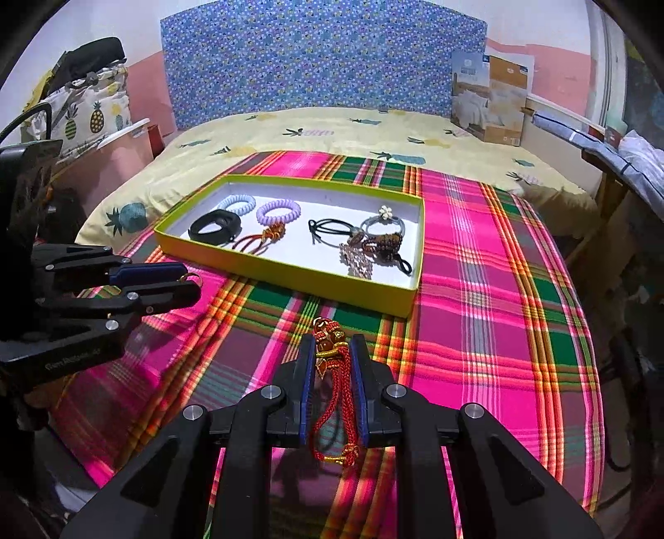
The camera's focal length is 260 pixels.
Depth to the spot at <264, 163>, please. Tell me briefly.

Looks like 444mm.

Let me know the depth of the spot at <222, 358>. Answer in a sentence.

I'd say 171mm.

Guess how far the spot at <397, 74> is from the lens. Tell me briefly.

Looks like 1097mm.

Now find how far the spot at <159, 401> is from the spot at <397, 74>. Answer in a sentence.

I'd say 1679mm.

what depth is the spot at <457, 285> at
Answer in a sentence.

Its depth is about 220mm.

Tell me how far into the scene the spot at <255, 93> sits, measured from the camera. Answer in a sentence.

The depth is 1125mm.

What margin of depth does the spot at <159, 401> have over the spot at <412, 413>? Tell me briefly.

Roughly 74mm.

